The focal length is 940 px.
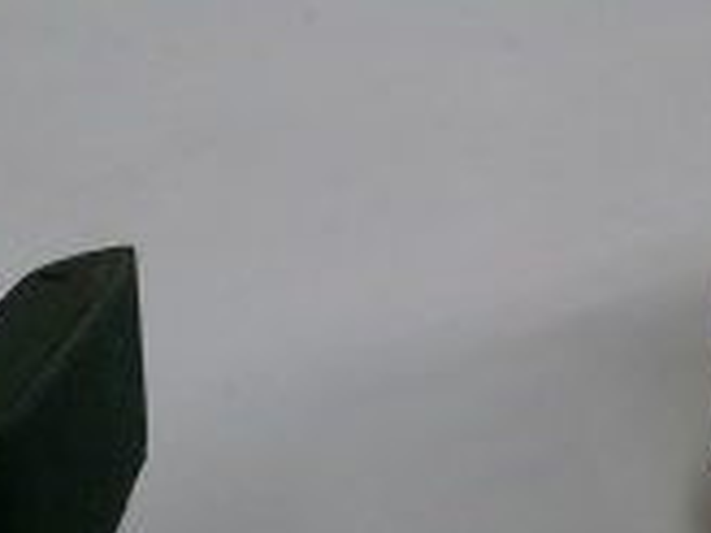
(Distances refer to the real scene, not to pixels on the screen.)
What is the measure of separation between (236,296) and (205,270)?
0.011m

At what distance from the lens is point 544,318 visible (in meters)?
0.239

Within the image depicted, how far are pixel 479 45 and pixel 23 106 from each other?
0.139 meters

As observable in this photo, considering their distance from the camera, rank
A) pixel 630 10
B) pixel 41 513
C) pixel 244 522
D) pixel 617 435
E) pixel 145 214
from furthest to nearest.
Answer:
pixel 630 10 > pixel 145 214 > pixel 617 435 > pixel 244 522 > pixel 41 513

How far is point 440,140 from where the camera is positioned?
0.900 ft

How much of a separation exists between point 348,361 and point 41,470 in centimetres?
15.2

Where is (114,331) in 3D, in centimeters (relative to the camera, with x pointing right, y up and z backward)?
(-2.4, -0.6, -9.3)

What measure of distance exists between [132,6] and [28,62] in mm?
39

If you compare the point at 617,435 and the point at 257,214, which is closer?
the point at 617,435

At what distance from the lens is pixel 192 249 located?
0.792 ft

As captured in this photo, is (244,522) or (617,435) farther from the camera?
(617,435)

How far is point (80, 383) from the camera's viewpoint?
0.084m

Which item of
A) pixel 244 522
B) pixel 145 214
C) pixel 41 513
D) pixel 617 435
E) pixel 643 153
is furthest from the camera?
pixel 643 153

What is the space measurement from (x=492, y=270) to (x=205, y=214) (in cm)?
7.6

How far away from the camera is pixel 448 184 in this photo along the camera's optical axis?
26.4 cm

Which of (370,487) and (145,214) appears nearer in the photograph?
(370,487)

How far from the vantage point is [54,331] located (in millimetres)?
85

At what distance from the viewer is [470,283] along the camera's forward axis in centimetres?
24.4

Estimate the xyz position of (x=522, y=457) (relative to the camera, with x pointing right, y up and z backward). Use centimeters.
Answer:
(3.8, -4.4, -21.4)

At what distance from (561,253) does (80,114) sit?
0.455ft

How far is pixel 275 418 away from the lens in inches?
8.44

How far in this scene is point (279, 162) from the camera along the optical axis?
26.3 centimetres

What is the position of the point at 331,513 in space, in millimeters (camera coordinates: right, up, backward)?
(-5, -53, -202)
